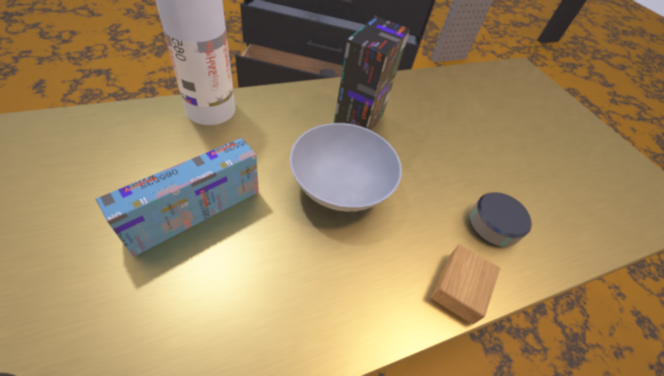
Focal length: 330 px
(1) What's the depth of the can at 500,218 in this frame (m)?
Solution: 0.504
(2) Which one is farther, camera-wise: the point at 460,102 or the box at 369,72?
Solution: point at 460,102
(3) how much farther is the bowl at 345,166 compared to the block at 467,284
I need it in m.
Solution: 0.140
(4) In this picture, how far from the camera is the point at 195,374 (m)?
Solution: 0.361
